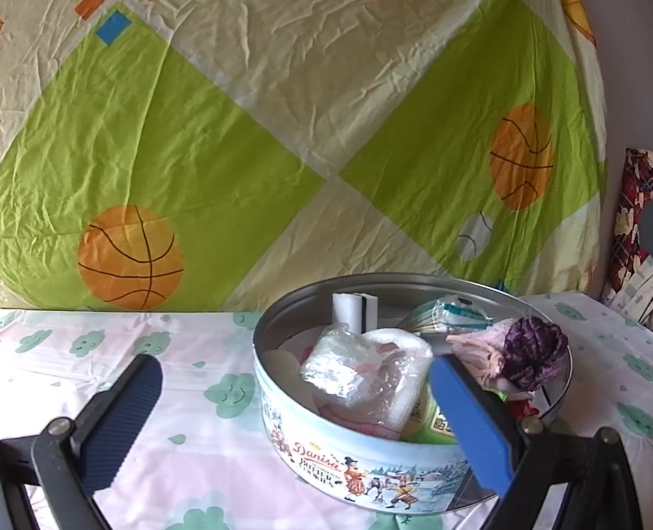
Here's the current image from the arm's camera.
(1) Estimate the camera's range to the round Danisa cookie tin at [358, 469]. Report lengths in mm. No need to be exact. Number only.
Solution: 147
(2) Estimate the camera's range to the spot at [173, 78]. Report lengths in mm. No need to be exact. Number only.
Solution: 280
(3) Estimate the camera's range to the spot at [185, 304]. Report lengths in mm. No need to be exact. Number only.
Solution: 397
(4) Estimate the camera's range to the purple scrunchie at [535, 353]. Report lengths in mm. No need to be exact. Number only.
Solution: 204
